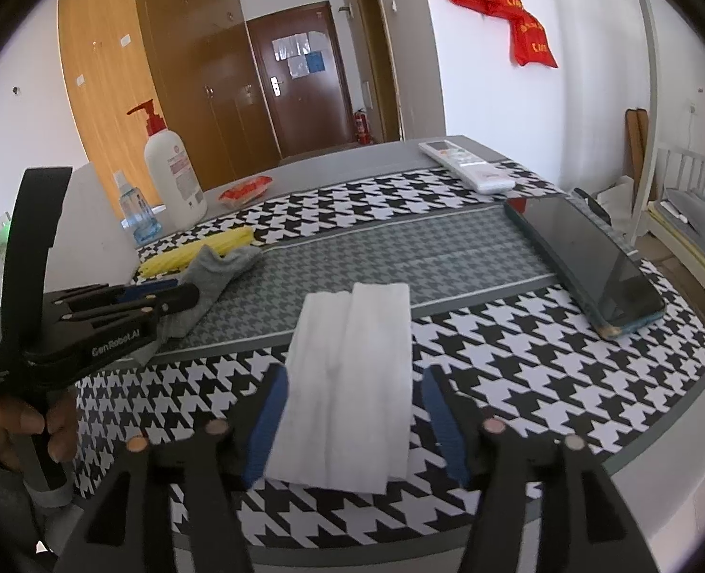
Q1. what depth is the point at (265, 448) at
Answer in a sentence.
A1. The camera sees the point at (265, 448) at a depth of 3.0 inches.

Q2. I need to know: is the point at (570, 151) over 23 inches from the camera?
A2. yes

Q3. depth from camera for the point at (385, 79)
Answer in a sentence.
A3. Seen from the camera, the point at (385, 79) lies at a depth of 83.0 inches.

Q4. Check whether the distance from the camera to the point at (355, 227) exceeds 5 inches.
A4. yes

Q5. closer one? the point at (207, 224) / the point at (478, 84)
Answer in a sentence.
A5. The nearer to the camera, of the point at (207, 224) and the point at (478, 84), is the point at (207, 224).

